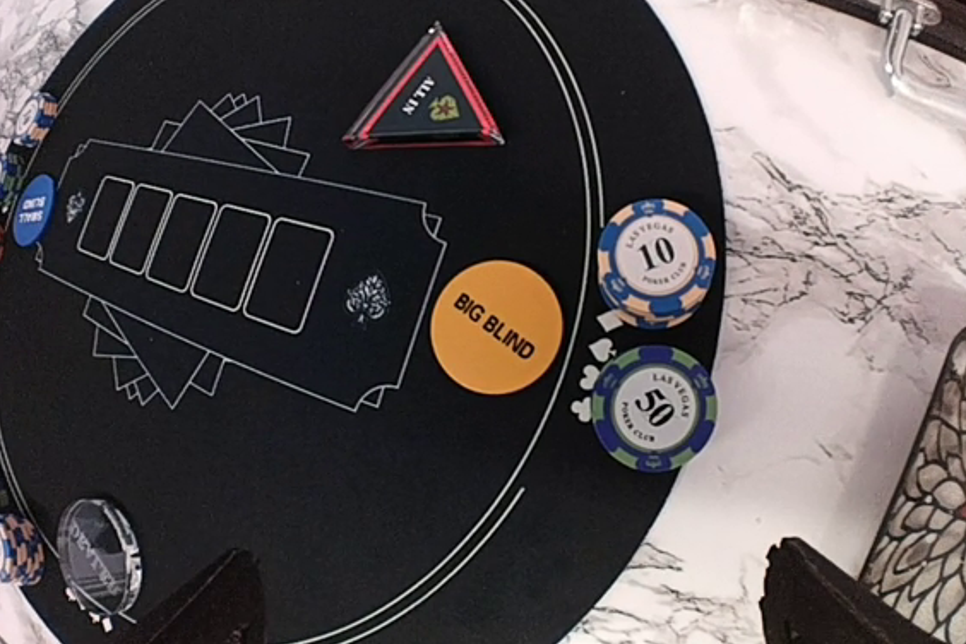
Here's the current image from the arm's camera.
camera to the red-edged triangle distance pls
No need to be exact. Approx. 0.24 m.
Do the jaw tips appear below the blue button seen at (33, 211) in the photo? Yes.
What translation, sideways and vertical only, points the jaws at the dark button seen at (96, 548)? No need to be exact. Left by 0.20 m, down by 0.12 m.
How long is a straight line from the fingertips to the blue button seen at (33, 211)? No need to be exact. Approx. 0.38 m.
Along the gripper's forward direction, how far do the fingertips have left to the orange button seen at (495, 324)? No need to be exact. Approx. 0.12 m.
